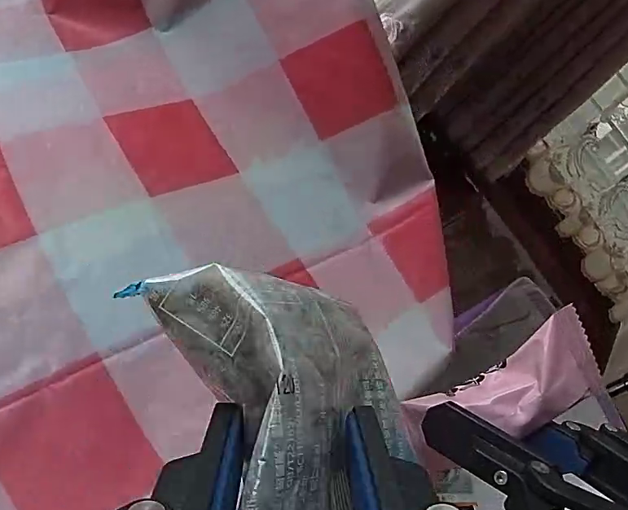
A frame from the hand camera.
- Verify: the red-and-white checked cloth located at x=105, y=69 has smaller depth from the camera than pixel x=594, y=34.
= yes
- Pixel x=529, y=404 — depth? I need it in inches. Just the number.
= 6.7
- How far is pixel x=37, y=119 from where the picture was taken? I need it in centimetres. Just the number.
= 20.8
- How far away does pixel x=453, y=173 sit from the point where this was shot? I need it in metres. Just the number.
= 1.839
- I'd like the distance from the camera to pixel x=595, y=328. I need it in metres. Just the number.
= 1.706
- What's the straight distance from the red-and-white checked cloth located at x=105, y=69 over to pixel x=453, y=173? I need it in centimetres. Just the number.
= 172.8
